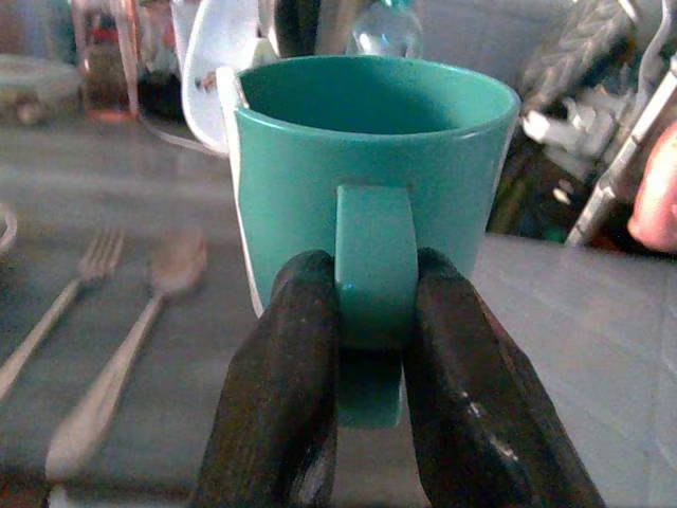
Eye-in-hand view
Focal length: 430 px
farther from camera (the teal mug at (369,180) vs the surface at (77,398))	the surface at (77,398)
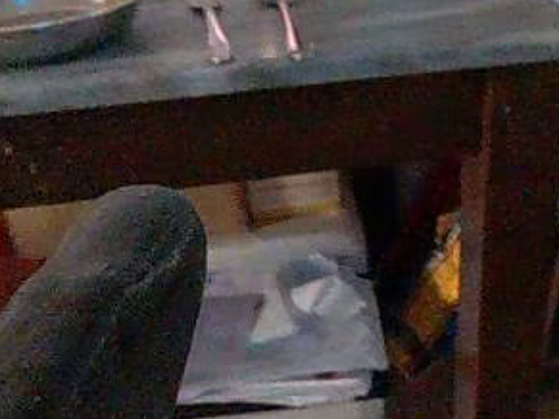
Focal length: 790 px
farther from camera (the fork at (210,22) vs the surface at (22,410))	the fork at (210,22)
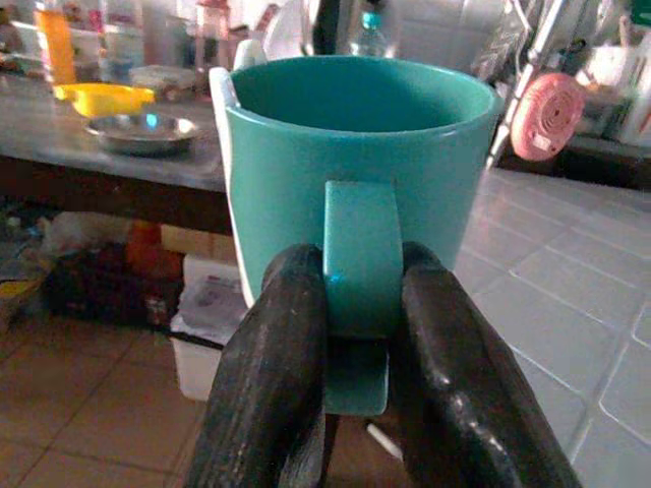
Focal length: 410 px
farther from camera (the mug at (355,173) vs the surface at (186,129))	the surface at (186,129)
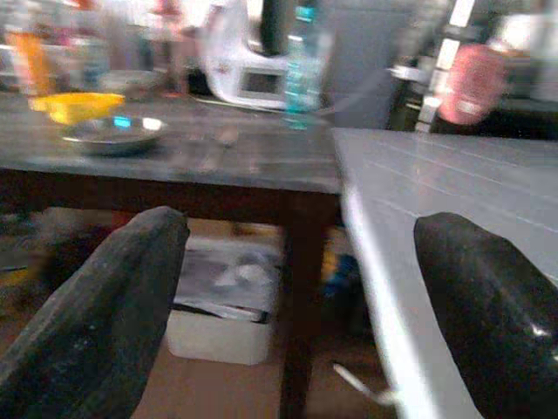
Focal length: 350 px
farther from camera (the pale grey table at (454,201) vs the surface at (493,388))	the pale grey table at (454,201)
